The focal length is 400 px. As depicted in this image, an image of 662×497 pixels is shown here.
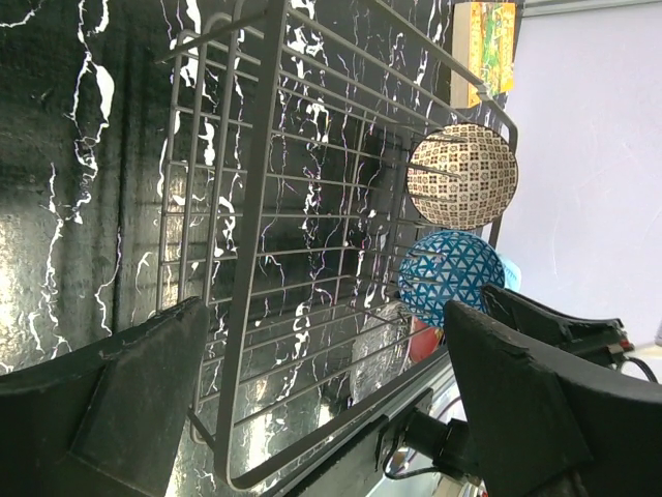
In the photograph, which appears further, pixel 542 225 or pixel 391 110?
pixel 542 225

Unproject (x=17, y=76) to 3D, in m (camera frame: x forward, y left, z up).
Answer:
(0.185, 0.146, 0.082)

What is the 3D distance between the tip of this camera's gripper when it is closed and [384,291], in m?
0.395

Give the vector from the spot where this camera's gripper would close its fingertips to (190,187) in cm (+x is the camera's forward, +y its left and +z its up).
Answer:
(10.5, 8.7, 6.0)

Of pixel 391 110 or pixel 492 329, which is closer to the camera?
pixel 492 329

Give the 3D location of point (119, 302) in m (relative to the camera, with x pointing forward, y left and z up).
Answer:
(0.248, 0.132, -0.031)

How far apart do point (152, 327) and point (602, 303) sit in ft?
2.906

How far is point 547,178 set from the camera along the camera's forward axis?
805 mm

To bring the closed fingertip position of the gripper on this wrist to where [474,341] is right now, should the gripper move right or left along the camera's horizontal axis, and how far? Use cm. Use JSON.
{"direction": "right", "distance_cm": 4.4}

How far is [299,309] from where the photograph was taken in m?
0.396

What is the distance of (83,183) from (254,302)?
166 millimetres

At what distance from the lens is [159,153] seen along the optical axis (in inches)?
9.76

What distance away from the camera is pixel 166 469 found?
0.361 ft

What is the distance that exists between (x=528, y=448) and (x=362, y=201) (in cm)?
37.1

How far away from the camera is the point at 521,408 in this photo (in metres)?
0.090

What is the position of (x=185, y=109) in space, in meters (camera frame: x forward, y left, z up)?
(0.252, 0.092, 0.090)

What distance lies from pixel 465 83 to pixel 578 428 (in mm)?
566

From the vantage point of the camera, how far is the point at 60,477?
68mm

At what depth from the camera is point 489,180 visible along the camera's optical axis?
402 mm

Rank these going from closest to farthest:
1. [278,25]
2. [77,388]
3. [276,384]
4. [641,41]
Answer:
[77,388] → [278,25] → [276,384] → [641,41]

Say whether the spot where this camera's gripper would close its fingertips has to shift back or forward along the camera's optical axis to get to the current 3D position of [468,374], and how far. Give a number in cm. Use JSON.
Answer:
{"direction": "back", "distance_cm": 2.6}

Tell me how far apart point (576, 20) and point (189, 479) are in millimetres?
943

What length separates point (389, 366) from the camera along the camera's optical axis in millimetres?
588

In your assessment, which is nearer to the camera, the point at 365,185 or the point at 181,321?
the point at 181,321

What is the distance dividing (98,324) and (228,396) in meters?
0.115

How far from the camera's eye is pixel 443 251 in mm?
428

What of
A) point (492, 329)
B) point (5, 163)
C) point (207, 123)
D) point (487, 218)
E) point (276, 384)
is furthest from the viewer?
point (487, 218)
